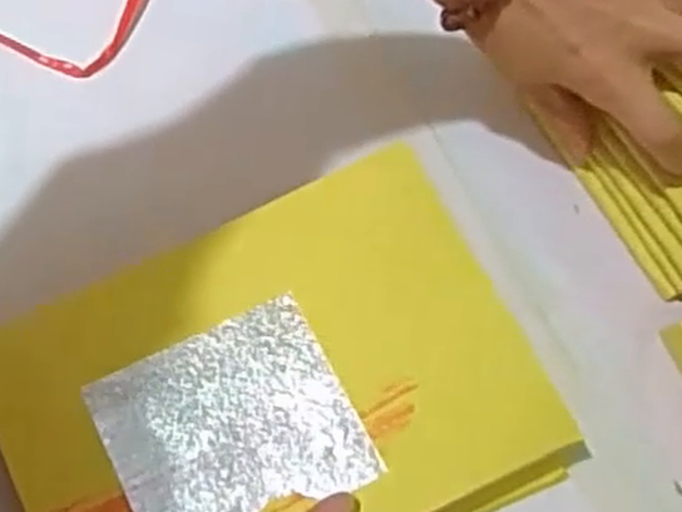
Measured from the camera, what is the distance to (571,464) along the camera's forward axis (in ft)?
1.424

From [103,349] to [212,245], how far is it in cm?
6.9

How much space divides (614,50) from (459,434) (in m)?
0.172

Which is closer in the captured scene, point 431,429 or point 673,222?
point 431,429

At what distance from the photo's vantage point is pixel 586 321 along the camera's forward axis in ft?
1.535

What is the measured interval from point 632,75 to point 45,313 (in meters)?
0.275

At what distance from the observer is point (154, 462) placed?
0.394 m

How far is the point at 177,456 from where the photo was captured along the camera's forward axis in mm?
396

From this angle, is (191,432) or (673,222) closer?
(191,432)

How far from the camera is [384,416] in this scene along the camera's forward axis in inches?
15.96

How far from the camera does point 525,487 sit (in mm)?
426

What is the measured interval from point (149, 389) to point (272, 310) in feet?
0.215

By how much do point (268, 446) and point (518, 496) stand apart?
118mm

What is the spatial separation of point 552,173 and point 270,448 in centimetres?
21.1

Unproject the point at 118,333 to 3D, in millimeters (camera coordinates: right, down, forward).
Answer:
(-100, 35, 412)

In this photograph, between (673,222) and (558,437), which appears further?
(673,222)

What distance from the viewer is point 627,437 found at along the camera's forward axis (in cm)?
44.3

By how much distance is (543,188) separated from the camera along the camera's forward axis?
49.7 cm

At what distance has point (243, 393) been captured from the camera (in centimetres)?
40.9

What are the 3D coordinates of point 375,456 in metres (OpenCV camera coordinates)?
(0.015, 0.086, 0.398)

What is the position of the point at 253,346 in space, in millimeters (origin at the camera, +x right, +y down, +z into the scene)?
(-39, 41, 417)
